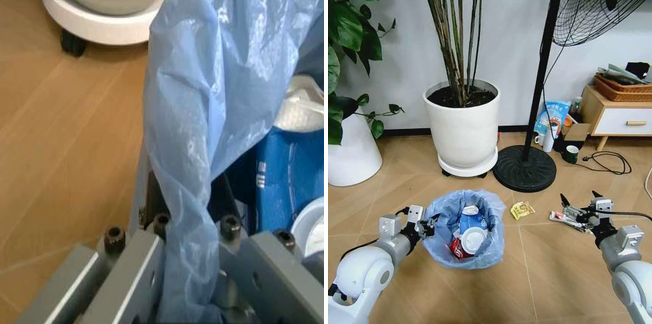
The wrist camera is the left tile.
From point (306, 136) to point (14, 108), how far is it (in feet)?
1.940

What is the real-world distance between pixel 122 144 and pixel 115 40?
0.610 feet

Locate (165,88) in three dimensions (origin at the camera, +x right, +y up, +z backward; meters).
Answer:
(0.001, 0.021, -0.091)

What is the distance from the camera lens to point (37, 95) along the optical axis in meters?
0.576

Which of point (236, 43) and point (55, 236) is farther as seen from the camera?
point (55, 236)

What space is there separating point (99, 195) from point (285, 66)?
426 millimetres

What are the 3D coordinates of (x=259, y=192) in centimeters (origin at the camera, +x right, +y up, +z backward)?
(6.9, -1.6, -17.1)

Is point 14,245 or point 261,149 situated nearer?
point 261,149

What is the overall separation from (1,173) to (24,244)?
5.22 inches

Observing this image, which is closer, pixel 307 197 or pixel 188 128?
pixel 188 128

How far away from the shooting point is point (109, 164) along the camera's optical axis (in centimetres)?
52.0

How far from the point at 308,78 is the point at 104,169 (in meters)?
0.411

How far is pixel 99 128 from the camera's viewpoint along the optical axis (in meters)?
0.554

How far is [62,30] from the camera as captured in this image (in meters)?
0.674

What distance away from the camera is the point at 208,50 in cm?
9.3

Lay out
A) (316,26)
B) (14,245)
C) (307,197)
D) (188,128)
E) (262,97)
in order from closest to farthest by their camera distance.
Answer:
1. (188,128)
2. (262,97)
3. (316,26)
4. (307,197)
5. (14,245)

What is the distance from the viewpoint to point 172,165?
0.094 m

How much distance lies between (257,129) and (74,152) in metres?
0.471

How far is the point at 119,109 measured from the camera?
0.582 m

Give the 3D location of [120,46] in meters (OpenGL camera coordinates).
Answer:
(-0.116, 0.241, -0.670)

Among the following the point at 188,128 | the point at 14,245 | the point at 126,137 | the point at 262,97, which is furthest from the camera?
the point at 126,137

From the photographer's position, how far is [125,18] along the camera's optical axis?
0.554 metres

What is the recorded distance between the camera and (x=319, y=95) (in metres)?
0.173
